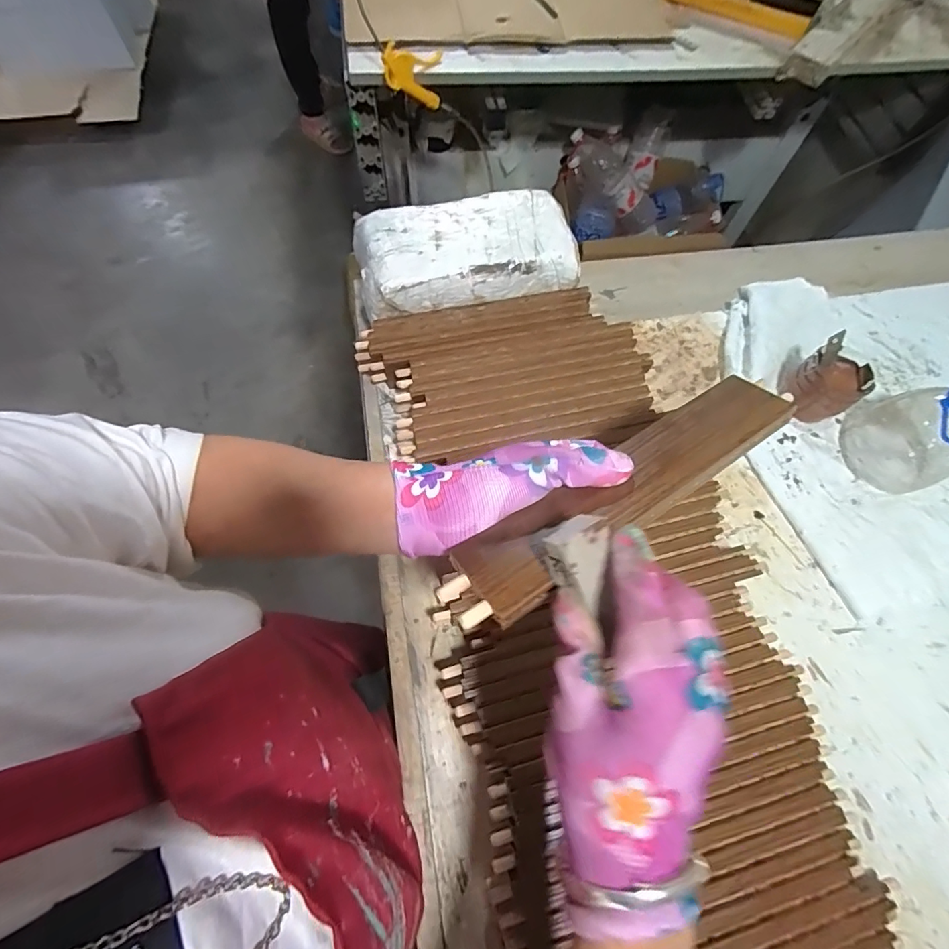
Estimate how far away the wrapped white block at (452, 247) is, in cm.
53.7
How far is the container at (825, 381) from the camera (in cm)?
53.6
